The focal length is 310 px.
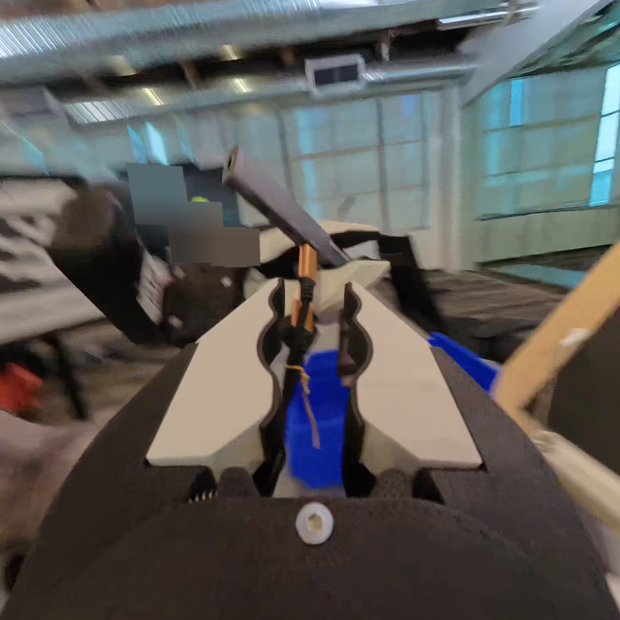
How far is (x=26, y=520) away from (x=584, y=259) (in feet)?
19.837

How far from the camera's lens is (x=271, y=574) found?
0.044 m

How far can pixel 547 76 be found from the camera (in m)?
4.392

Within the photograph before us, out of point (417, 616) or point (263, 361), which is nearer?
point (417, 616)

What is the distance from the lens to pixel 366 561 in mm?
45

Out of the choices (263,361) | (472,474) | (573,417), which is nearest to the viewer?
(472,474)

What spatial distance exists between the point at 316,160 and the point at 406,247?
4338mm

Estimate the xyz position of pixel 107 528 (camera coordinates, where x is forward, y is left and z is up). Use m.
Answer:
(0.052, 0.034, -0.037)

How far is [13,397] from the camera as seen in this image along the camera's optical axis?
217.4cm

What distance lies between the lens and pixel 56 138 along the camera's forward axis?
4.455 m

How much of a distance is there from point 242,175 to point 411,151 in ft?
18.441

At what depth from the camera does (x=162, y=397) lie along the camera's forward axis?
2.98 inches

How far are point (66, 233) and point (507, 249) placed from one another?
5778 millimetres

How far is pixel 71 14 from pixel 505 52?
424.0 centimetres

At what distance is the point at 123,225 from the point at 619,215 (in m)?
6.546

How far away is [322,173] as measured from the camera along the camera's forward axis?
4920 mm

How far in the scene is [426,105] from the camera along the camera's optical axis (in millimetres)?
4716

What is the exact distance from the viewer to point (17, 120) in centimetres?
378.6

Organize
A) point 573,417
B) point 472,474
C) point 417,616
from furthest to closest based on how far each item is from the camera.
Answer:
point 573,417, point 472,474, point 417,616

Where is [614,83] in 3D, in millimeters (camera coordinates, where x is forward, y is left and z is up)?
(4314, -4326, 3225)

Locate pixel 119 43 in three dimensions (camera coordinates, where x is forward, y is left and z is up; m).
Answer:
(2.596, 1.588, 2.225)

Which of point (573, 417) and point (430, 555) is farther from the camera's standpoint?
point (573, 417)
